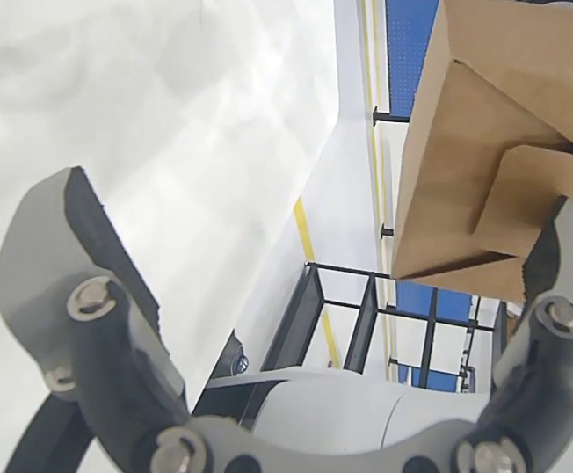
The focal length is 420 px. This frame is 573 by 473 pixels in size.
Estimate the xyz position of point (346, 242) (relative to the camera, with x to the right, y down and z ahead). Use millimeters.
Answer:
(449, 43, 3158)

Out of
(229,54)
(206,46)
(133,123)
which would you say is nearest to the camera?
(133,123)

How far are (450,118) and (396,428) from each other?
475 mm

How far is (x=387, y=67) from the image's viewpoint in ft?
10.685

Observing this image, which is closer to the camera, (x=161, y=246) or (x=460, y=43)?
(x=460, y=43)

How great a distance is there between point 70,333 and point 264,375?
2.274ft

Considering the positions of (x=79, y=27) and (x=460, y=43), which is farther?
(x=79, y=27)

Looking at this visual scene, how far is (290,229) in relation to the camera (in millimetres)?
2139

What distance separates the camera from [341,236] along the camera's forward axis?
3007mm

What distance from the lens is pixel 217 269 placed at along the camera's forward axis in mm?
421

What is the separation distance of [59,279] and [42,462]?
3.1 centimetres

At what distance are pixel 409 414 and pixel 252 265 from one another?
25.5 centimetres

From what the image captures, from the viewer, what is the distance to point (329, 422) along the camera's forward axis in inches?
21.22

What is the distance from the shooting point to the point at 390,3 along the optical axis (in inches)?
112.67

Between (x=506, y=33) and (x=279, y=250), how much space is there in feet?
6.398

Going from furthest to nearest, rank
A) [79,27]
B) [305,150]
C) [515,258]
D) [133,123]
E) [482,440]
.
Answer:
1. [305,150]
2. [133,123]
3. [79,27]
4. [515,258]
5. [482,440]

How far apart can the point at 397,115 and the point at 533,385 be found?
12.351 ft

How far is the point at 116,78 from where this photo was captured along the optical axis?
256 mm

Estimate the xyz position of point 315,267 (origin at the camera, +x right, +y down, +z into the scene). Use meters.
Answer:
(0.169, 0.175, 2.437)

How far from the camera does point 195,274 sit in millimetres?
386

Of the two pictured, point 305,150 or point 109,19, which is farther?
point 305,150

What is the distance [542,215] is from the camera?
0.115 meters

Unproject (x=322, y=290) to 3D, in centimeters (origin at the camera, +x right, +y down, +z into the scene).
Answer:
(21.6, 31.4, 252.5)
